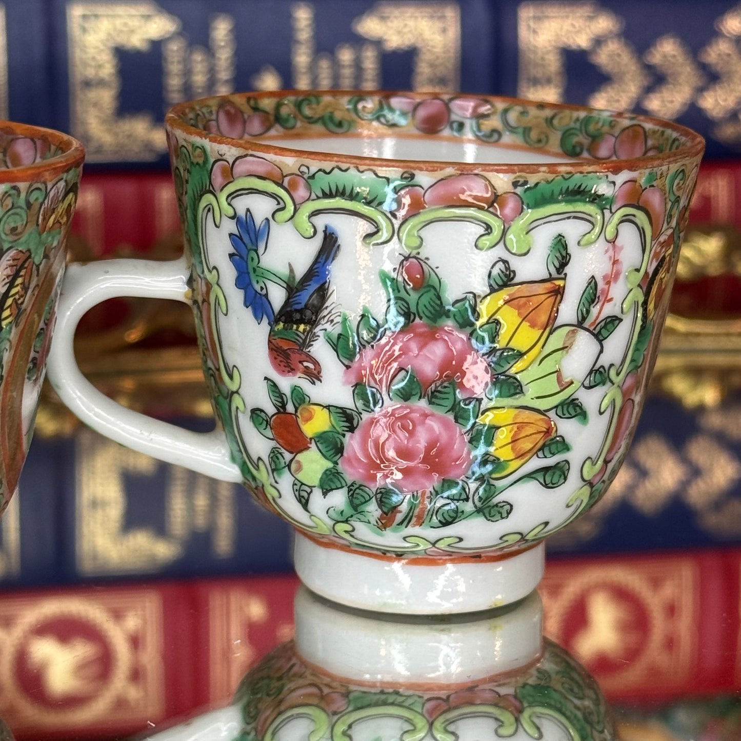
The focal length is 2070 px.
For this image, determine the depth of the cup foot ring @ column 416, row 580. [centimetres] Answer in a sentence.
The scene depth at the cup foot ring @ column 416, row 580 is 30.8 cm.
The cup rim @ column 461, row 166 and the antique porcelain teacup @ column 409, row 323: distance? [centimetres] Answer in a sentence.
In the real scene, the cup rim @ column 461, row 166 and the antique porcelain teacup @ column 409, row 323 are separated by 2.3 cm, point to point.
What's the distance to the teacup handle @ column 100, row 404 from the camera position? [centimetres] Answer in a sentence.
In camera coordinates, the teacup handle @ column 100, row 404 has a depth of 31.4 cm.
